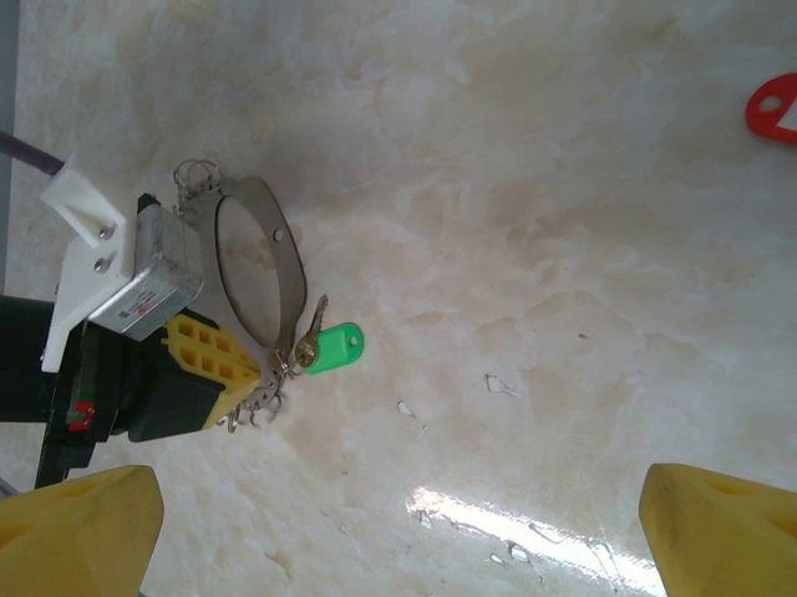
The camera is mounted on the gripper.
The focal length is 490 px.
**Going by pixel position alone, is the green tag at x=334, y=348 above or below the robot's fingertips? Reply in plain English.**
In the picture, the green tag at x=334, y=348 is above the robot's fingertips.

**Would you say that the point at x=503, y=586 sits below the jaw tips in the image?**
Yes.

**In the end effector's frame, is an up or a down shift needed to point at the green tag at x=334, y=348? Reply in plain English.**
Go down.

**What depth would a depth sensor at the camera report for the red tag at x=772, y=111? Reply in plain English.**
The depth is 161 mm.

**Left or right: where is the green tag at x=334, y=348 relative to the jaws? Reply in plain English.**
The green tag at x=334, y=348? left.

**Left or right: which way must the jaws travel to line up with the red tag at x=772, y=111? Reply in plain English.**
Right, judging by the image.

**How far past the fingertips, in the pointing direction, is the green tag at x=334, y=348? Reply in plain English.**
Still 166 mm.

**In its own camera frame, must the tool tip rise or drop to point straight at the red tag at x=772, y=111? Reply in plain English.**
Shift up.

